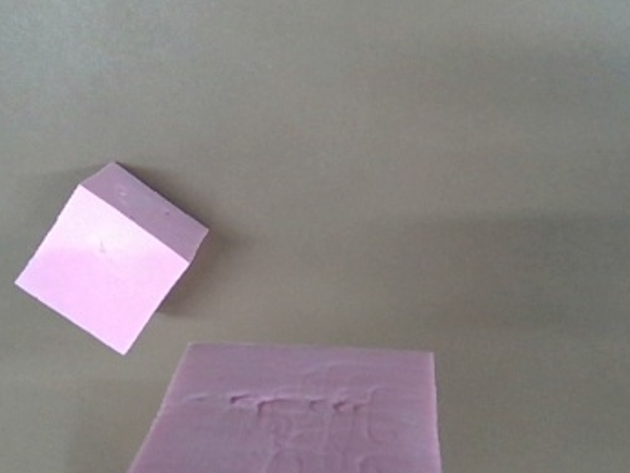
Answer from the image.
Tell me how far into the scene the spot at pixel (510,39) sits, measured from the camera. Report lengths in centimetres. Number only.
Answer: 36.2
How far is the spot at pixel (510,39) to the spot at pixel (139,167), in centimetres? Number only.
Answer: 20.5
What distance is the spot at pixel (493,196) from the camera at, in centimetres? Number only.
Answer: 38.4
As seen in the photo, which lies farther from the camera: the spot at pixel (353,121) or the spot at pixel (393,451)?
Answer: spot at pixel (353,121)
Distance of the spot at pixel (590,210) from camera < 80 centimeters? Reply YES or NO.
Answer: YES
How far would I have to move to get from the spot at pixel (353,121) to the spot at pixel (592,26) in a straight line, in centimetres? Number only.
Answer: 13.2
